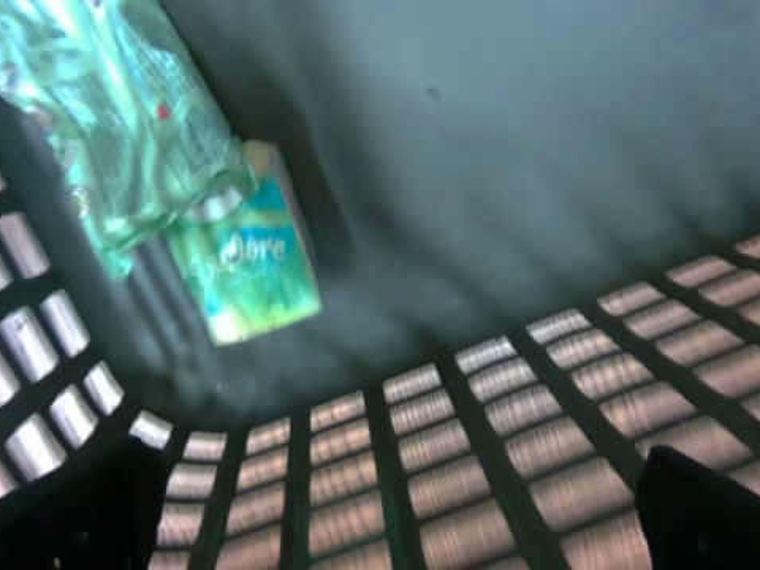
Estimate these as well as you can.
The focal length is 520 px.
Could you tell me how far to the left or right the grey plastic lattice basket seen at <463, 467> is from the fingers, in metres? right 0.024 m
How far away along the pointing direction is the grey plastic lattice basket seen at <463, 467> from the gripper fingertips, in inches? 2.4 in
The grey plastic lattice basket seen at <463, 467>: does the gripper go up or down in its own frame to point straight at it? down
